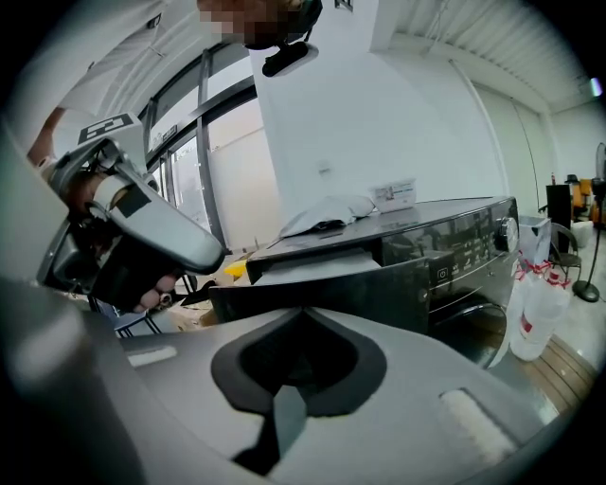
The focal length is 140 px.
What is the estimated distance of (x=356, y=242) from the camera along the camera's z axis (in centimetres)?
17.3

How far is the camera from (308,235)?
1.100 ft

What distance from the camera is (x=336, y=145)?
0.929 m

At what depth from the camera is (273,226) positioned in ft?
4.729

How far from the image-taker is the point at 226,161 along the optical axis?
1.421 metres

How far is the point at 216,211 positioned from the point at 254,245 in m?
0.636

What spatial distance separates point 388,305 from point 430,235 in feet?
0.409

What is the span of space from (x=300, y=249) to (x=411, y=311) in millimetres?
145

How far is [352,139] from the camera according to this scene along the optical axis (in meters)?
0.900

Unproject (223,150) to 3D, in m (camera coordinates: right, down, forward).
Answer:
(-0.921, -1.037, 1.407)

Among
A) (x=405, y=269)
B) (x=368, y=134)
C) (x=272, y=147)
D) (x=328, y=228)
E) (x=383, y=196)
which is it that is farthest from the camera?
(x=272, y=147)

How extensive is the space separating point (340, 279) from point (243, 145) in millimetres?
1765

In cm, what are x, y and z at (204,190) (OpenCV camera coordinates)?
(-117.9, -57.1, 148.0)

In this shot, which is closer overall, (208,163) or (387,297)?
(387,297)

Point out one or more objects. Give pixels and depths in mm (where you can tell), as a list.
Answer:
- panel [361,289]: 105 mm
- washing machine [444,251]

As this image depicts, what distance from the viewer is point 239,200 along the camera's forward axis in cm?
146.6

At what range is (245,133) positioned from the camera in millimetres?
1326

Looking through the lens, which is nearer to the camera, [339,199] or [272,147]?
[339,199]
